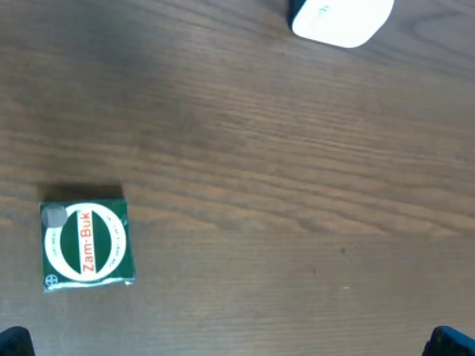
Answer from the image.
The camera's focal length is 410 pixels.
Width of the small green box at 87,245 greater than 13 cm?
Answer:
No.
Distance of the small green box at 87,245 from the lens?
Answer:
It's about 0.293 m away.
